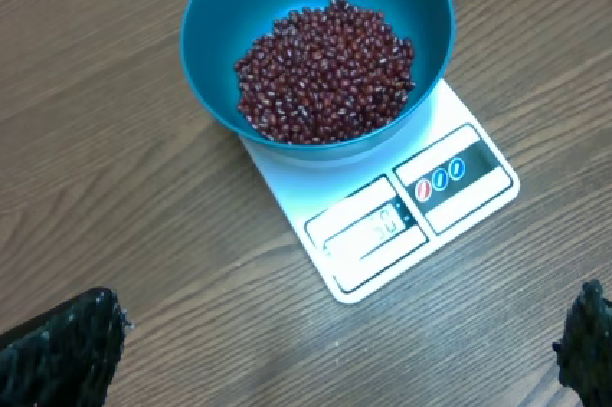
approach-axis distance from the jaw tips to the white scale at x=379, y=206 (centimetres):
20.3
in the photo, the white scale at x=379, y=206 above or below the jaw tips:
above
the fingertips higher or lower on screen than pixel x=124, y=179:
lower
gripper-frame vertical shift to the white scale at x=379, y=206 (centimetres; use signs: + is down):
10.5
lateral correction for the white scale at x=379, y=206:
right
